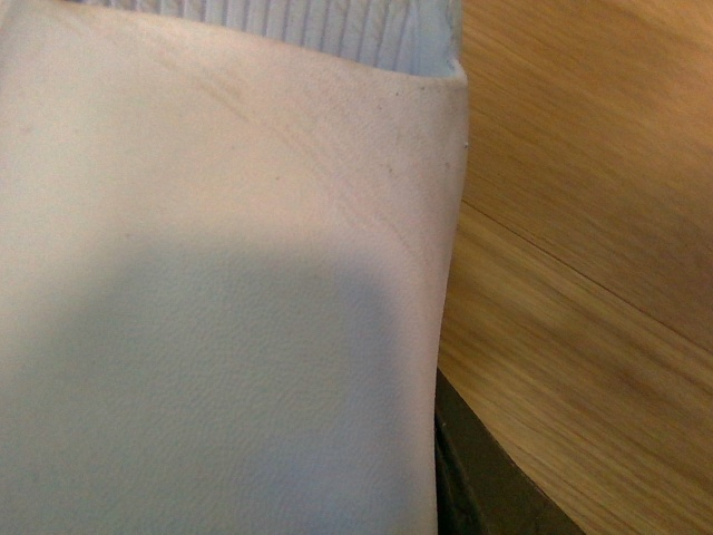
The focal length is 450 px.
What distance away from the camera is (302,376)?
6.1 cm

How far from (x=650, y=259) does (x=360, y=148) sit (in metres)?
0.17

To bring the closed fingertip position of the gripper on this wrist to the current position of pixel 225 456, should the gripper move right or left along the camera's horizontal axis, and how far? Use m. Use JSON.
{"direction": "left", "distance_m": 0.026}

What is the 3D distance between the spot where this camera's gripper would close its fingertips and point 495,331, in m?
0.10

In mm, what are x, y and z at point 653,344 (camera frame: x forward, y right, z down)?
(175, 118, 29)

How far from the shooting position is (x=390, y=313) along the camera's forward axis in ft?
0.22

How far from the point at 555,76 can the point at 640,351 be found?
0.12 metres

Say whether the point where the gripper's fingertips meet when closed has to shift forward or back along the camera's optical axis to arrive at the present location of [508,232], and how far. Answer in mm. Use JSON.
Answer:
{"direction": "forward", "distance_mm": 89}

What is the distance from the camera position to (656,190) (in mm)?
182

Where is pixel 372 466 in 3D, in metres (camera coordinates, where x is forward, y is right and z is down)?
(0.064, 0.002, 0.028)

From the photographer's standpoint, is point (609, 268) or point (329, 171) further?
point (609, 268)

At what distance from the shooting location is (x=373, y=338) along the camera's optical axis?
64 mm

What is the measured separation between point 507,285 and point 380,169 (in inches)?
5.46

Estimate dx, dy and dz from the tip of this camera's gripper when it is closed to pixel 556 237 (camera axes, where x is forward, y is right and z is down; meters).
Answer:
(0.085, 0.076, -0.036)

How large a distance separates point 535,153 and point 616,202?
0.04m

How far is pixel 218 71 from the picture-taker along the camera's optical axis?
2.48 inches

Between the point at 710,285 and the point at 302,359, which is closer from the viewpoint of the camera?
the point at 302,359

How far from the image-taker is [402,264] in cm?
6.7

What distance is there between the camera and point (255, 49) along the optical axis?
0.208 ft

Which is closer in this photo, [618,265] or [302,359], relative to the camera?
[302,359]

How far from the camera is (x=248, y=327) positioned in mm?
60

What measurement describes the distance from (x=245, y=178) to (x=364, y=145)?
18mm

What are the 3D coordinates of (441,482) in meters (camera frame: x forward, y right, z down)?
(0.063, 0.012, 0.030)

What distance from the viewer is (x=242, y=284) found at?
0.06m
